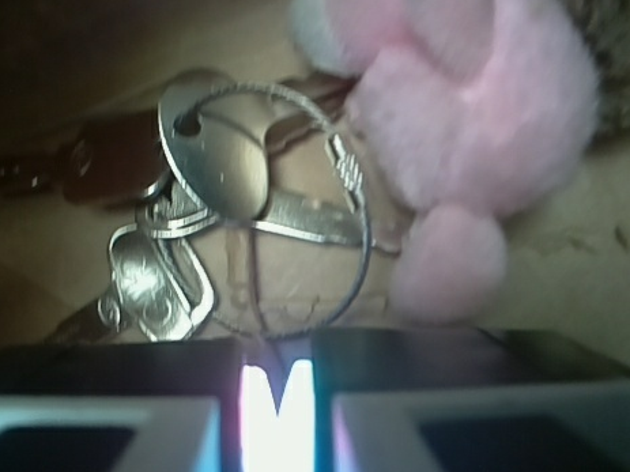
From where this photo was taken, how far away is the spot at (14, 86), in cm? Around 9.6 cm.
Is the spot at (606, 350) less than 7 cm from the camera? No.
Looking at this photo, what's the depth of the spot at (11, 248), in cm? Around 9.6 cm.
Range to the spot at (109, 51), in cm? Around 9.7 cm.
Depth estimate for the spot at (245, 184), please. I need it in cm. Around 9.3 cm.
